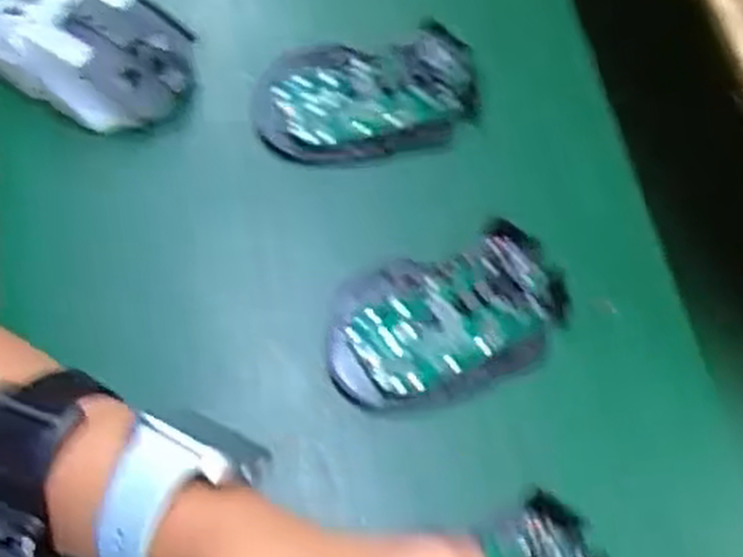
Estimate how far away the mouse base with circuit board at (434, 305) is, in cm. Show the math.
Edges: (328, 372), (560, 272)
True span ≈ 11.7 cm
Span in the image = √((560 − 328)² + (372 − 272)²) = 253 px
Focal length ≈ 920 px
Depth = focal length × true span ÷ span in the image = 920 × 11.7 ÷ 253 = 42.5 cm
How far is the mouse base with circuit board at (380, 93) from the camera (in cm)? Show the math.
Edges: (254, 123), (477, 75)
True span ≈ 11.8 cm
Span in the image = √((477 − 254)² + (123 − 75)²) = 228 px
Depth = focal length × true span ÷ span in the image = 920 × 11.8 ÷ 228 = 47.6 cm
